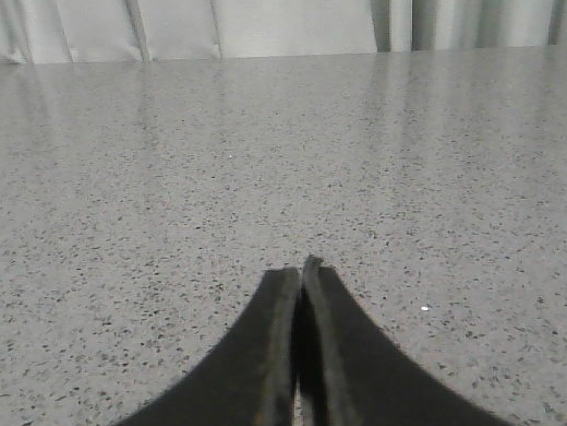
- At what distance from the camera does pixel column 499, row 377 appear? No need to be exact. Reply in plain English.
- Looking through the camera, pixel column 499, row 377 is about 8 inches away.
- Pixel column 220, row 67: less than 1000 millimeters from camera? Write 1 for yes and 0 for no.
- 1
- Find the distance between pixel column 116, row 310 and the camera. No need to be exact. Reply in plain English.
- Seen from the camera, pixel column 116, row 310 lies at a depth of 9 inches.
